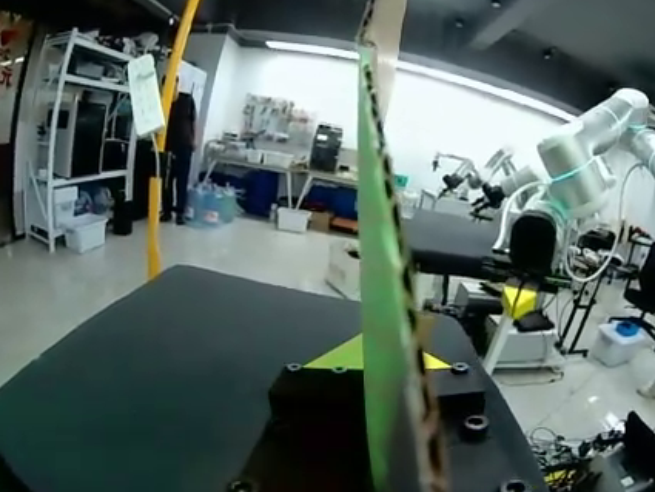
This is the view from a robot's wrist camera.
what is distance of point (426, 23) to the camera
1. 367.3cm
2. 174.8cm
1
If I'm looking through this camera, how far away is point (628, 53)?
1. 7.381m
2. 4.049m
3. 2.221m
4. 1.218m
3
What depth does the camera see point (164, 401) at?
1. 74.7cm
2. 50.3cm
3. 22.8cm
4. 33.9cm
4
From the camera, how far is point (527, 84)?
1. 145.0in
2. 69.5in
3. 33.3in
1
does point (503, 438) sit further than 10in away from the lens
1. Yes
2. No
1
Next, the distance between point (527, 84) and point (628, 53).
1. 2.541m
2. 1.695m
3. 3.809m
2
